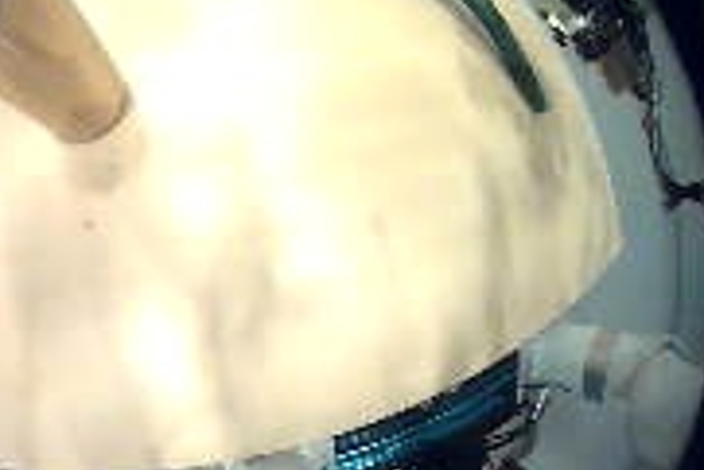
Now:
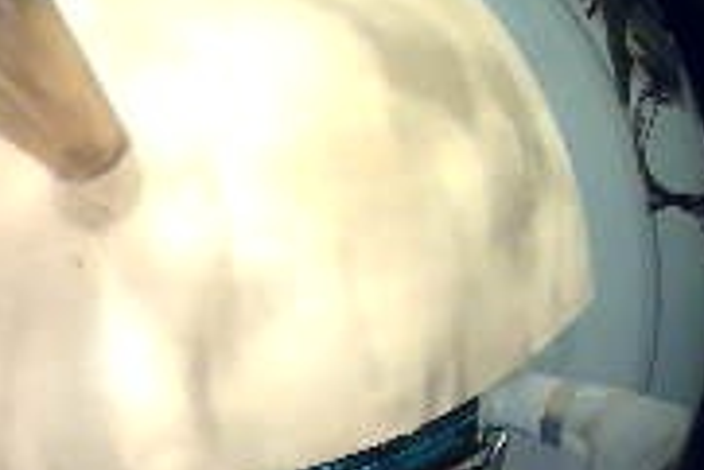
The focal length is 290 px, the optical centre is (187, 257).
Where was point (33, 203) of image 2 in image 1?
[40, 168]
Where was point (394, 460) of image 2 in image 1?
[432, 423]
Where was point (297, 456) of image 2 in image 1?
[331, 421]
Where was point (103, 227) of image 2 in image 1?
[112, 187]
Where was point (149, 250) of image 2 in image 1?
[162, 204]
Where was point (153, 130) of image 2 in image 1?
[157, 84]
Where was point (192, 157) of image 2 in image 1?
[200, 106]
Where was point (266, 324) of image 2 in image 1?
[292, 273]
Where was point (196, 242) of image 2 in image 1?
[211, 192]
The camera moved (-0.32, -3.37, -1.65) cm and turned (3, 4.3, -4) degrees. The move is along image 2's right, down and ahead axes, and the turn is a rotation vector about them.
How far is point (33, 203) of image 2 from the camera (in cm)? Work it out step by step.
Match in image 1: (40, 168)
Lens distortion: too large to triangulate
Depth by eye ~ 32.5 cm
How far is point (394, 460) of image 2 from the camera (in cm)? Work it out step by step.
Match in image 1: (432, 423)
Lens distortion: too large to triangulate
Depth by eye ~ 31.7 cm
